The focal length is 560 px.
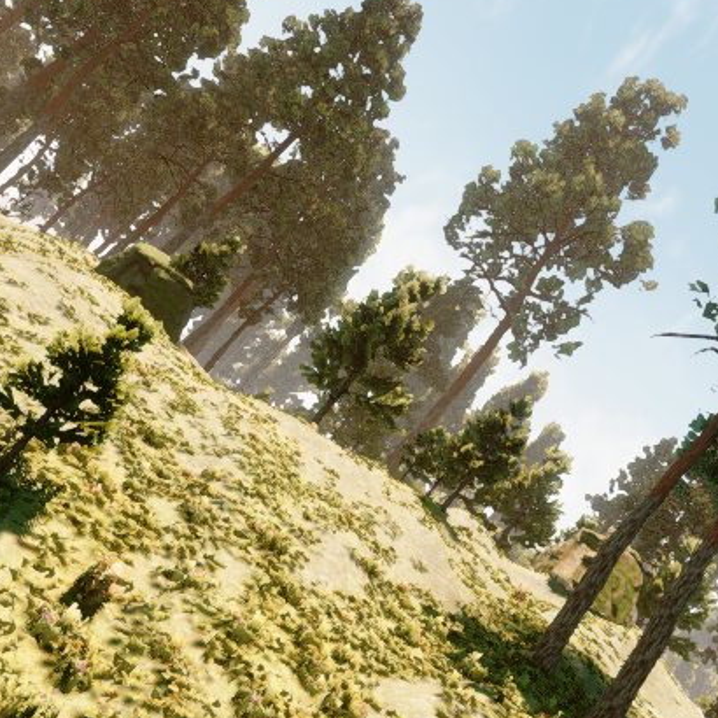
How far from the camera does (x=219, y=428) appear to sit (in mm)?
17547

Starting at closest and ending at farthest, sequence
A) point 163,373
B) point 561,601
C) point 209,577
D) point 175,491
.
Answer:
point 209,577 → point 175,491 → point 163,373 → point 561,601

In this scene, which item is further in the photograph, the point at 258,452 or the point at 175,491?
the point at 258,452

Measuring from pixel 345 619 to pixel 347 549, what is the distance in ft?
8.64

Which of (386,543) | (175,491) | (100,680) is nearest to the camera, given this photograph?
(100,680)

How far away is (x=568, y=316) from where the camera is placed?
5572 centimetres

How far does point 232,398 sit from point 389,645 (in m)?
12.2

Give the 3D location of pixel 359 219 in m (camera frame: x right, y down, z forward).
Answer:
(0.34, -13.56, 58.22)

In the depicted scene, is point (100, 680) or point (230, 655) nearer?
point (100, 680)

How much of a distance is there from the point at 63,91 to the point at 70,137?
40.5 feet

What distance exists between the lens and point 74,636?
7484 millimetres

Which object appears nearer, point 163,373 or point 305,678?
point 305,678

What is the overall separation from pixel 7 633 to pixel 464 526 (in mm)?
21821

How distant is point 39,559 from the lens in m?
8.27

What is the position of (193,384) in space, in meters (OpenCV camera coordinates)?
(-5.90, 1.04, 20.94)

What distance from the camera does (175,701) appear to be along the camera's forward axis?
7.16 metres

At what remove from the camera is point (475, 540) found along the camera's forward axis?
25150 mm

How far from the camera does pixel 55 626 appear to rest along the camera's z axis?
7.23 m

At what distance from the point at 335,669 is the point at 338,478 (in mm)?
10291

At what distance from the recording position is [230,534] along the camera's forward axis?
11.7 metres

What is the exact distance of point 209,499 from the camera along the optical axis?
39.6ft

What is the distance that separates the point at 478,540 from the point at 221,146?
37.6 m

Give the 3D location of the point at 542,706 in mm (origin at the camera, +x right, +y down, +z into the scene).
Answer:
(4047, 7710, 11309)
